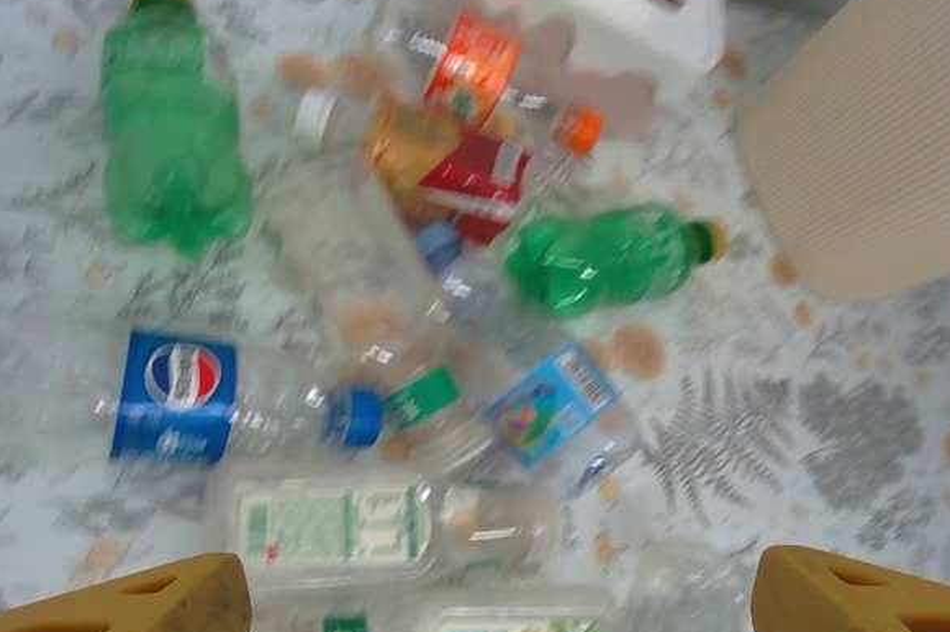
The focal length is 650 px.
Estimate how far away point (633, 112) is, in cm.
45.3
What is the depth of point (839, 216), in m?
0.475
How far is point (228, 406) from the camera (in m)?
0.259
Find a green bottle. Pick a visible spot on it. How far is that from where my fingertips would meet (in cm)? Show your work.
Where the fingertips would meet: at (500, 582), depth: about 9.3 cm
Green bottle: at (176, 177), depth: about 27.3 cm
Forward = object depth - fingertip depth = 27.3 - 9.3 = 18.0 cm
Right of the fingertips: about -13.5 cm
Down from the fingertips: about -10.5 cm
Distance = sqrt(forward^2 + right^2 + down^2) = sqrt(18.0^2 + (-13.5)^2 + (-10.5)^2) = 24.8 cm
